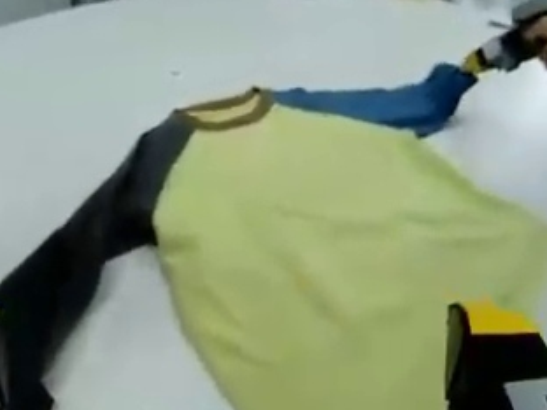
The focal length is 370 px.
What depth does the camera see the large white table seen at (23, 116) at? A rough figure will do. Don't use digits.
forty-one centimetres
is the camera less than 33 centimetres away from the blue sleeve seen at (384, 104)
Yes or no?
no
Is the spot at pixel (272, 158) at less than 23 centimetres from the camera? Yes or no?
no
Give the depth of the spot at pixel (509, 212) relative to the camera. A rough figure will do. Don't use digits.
thirty-six centimetres
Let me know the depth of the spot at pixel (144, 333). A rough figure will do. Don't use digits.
twenty-four centimetres
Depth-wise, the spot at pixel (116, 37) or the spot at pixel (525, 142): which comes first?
the spot at pixel (525, 142)
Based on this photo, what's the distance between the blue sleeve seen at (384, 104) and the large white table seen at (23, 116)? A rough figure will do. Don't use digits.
fifty centimetres
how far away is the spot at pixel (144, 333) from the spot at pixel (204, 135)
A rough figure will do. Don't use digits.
twenty-four centimetres
